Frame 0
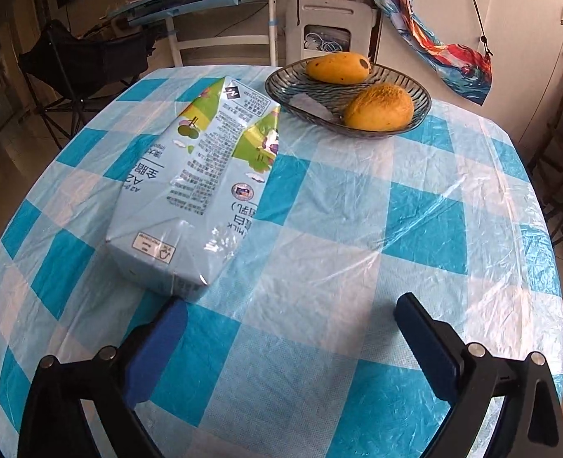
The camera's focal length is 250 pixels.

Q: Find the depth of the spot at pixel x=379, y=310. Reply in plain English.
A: 4.2 inches from the camera.
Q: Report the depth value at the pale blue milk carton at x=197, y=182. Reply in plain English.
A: Its depth is about 4.0 inches.
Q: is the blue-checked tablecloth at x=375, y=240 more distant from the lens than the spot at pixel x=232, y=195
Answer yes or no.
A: yes
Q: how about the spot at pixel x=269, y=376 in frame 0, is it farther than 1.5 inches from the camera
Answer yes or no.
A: yes
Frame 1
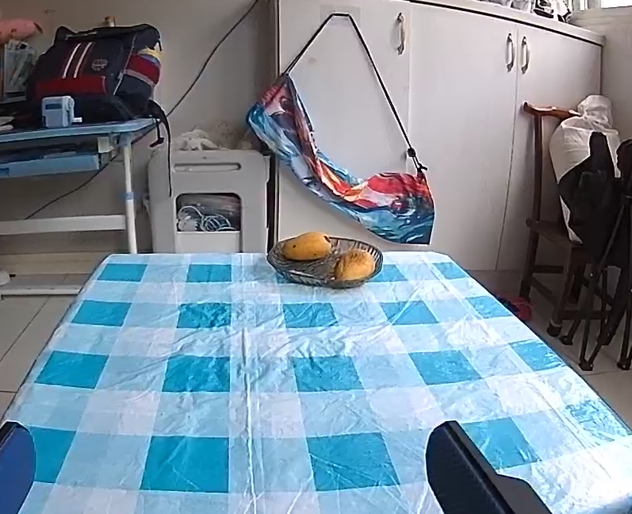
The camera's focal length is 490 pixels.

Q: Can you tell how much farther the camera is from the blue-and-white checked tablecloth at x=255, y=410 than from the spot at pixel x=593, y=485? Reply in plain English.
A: The blue-and-white checked tablecloth at x=255, y=410 is farther by 3.1 inches.
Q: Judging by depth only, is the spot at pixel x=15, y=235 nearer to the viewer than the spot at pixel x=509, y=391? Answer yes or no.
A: no
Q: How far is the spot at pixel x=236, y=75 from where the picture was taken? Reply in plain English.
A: Roughly 60.4 inches from the viewpoint.
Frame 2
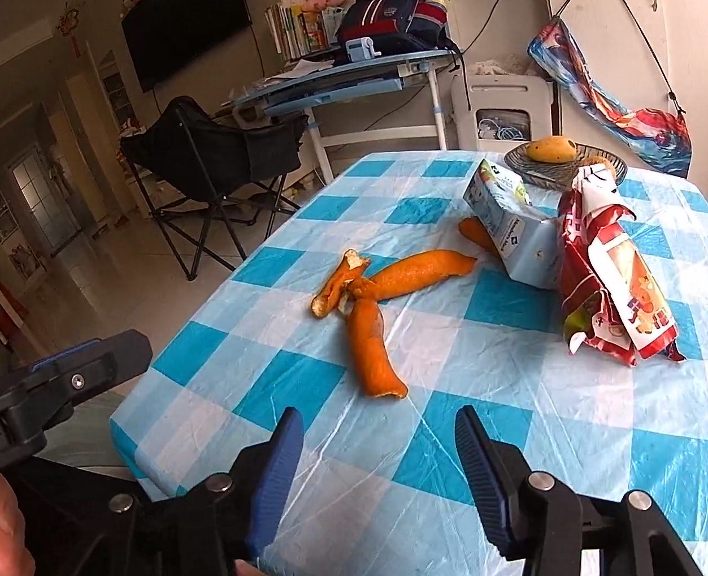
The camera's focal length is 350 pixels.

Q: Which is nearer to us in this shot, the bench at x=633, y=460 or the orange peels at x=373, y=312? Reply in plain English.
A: That's the bench.
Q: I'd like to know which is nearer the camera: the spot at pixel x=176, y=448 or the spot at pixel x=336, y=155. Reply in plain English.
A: The spot at pixel x=176, y=448 is nearer.
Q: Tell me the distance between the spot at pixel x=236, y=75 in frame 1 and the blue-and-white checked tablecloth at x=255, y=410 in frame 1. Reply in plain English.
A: roughly 55.0 inches
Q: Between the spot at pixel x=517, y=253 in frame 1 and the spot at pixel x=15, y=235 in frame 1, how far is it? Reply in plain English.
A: My estimate is 71.1 inches.
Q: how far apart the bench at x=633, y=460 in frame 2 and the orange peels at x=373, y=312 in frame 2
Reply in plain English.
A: Around 6.6 inches.
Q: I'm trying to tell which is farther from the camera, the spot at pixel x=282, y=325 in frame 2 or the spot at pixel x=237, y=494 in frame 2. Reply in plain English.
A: The spot at pixel x=282, y=325 in frame 2, it's more distant.
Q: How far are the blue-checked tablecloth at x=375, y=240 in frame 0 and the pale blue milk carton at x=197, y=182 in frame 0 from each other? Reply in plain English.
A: approx 3.7 inches
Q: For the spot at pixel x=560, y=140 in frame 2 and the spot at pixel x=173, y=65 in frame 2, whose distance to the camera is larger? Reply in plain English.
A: The spot at pixel x=173, y=65 in frame 2 is the more distant one.
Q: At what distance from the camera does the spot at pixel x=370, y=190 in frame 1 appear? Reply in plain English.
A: About 56.9 inches.
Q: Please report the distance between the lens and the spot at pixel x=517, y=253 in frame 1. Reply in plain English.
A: Roughly 65.4 inches from the viewpoint.
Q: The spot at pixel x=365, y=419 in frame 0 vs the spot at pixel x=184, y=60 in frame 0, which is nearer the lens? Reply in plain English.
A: That would be the spot at pixel x=365, y=419 in frame 0.
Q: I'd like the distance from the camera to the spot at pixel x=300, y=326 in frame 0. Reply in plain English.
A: Around 4.2 inches.
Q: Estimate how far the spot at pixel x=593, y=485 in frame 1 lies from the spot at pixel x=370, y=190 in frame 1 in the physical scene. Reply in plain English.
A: About 48.2 inches.
